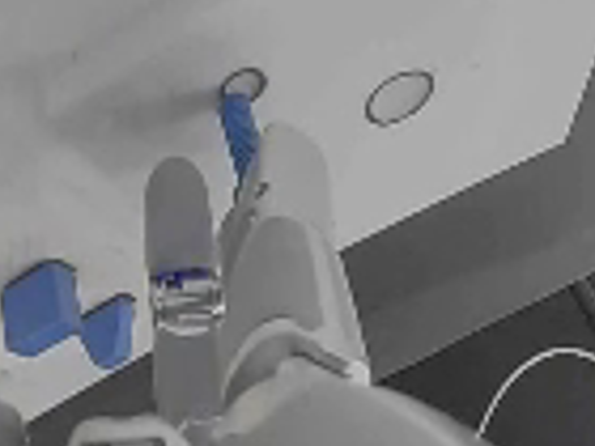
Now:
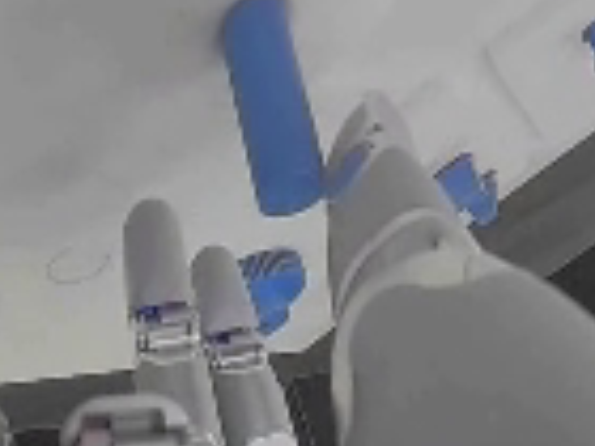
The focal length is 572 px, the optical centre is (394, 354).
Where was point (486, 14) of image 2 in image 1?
[2, 16]
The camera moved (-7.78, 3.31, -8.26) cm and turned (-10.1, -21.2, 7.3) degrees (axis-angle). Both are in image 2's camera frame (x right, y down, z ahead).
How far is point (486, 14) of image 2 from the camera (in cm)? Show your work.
In image 1: (2, 16)
Lens distortion: too large to triangulate
Estimated depth ≈ 18.1 cm
